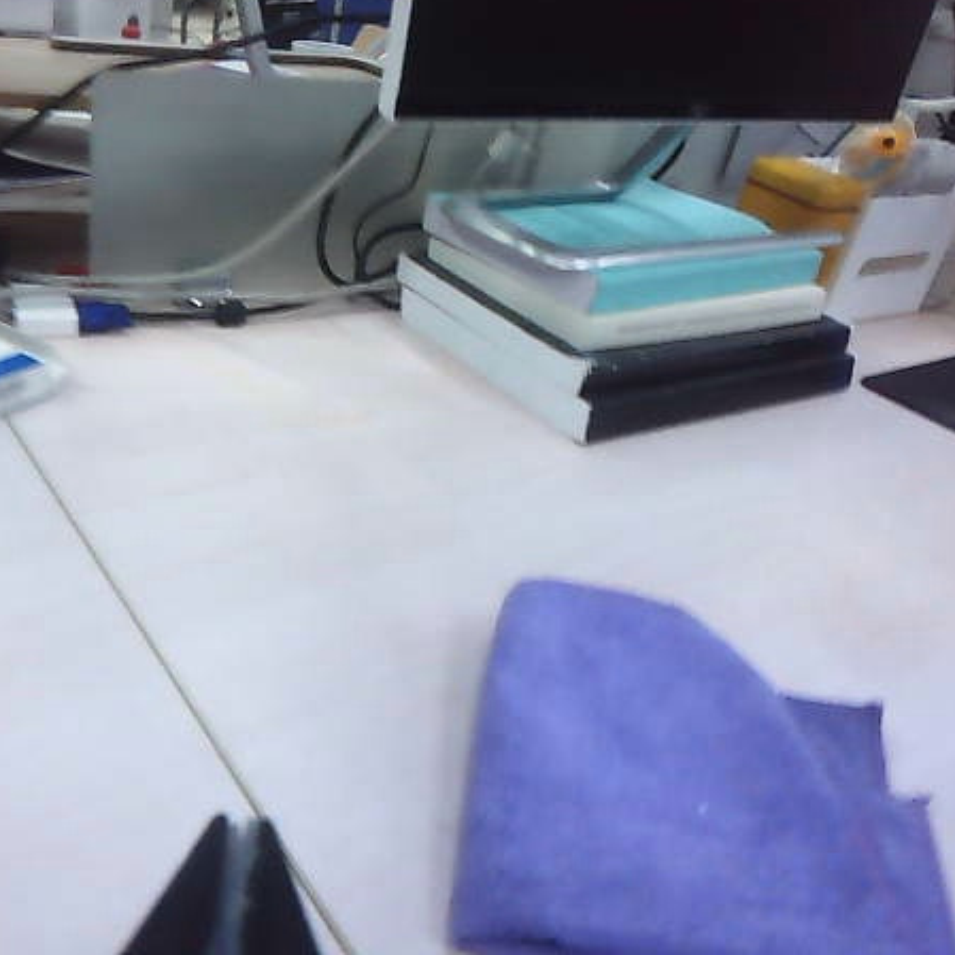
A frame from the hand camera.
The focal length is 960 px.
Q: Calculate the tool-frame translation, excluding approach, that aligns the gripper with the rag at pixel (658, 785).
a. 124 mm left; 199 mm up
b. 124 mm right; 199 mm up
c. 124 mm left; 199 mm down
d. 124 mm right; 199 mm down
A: d.
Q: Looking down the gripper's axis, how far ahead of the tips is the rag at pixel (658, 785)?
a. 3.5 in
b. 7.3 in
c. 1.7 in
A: b.
